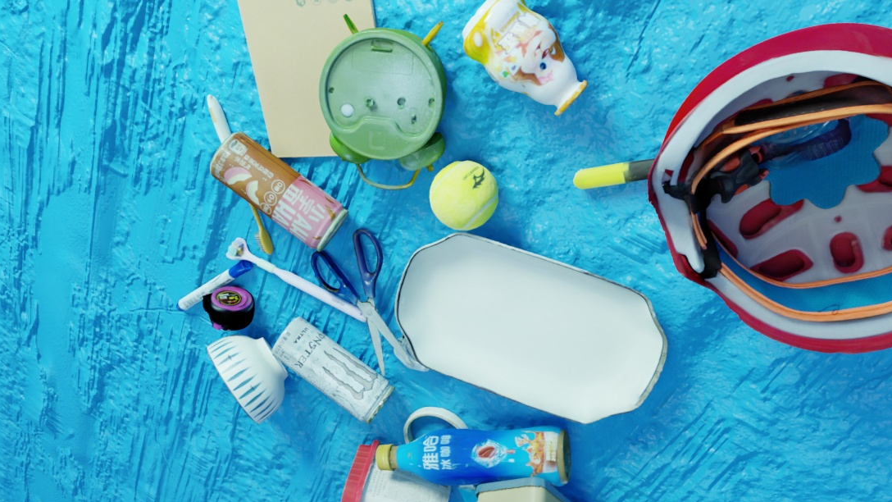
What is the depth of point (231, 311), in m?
0.906
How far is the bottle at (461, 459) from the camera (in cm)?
84.8
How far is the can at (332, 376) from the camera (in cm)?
89.8
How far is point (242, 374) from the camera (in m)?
0.905
